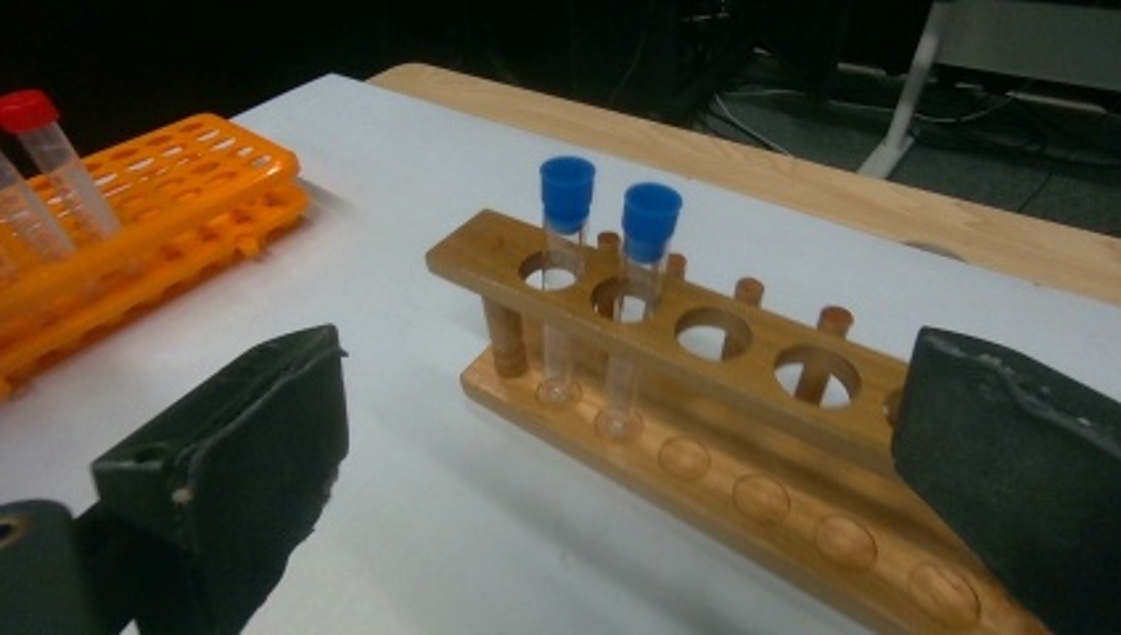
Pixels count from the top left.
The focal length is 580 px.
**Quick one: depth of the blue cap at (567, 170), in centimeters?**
16.9 cm or so.

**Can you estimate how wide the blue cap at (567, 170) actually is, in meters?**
I'd say 0.014 m.

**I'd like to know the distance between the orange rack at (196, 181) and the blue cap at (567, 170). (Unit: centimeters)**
28.1 cm or so.

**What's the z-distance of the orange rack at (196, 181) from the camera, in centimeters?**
Estimated at 34.0 cm.

